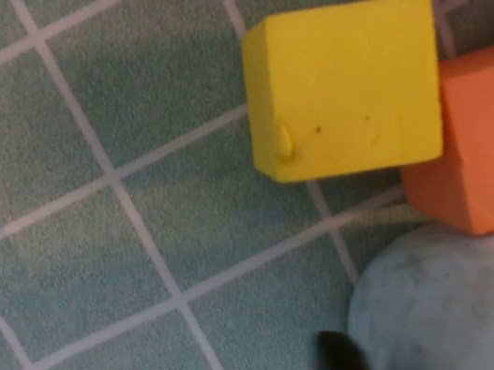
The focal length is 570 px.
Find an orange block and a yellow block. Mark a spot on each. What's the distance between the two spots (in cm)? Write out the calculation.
Orange block: at (457, 150), depth ≈ 12.1 cm
Yellow block: at (343, 87), depth ≈ 11.7 cm
Difference in the image plane ≈ 2.8 cm
Depth difference = 12.1 - 11.7 = 0.4 cm
Total distance = √(difference in the image plane² + depth difference²) = √(2.8² + 0.4²) = 2.8 cm
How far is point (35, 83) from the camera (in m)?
0.15
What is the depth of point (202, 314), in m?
0.16
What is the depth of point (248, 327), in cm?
16.4
